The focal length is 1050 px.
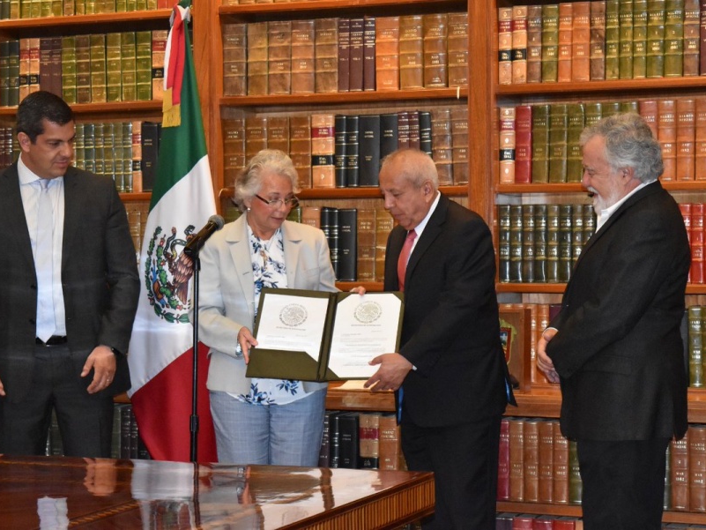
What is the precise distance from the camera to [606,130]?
3125 mm

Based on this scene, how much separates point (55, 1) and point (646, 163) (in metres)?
2.97

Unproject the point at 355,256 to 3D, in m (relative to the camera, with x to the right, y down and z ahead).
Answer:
(0.01, -0.04, 4.53)

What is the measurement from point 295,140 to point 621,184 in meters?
1.81

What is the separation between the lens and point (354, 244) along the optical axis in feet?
14.9

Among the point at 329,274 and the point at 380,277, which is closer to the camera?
the point at 329,274

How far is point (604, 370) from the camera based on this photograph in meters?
3.05

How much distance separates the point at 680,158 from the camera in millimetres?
4199

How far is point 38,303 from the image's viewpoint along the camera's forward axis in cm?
342

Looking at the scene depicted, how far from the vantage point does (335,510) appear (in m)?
1.83

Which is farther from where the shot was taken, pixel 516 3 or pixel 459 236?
pixel 516 3

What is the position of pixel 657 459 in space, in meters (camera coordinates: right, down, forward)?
(0.89, 0.57, 3.08)

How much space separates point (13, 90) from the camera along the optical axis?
4880 millimetres

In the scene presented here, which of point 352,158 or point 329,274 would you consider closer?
point 329,274

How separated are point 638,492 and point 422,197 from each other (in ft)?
3.70

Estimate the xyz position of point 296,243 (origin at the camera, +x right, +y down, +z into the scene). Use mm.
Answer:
(-192, -72, 3576)

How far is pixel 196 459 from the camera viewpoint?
345 cm

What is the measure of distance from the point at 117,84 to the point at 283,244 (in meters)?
1.64

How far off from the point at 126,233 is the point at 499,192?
1608 mm

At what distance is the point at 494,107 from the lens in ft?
14.3

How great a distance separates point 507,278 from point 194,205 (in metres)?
1.32
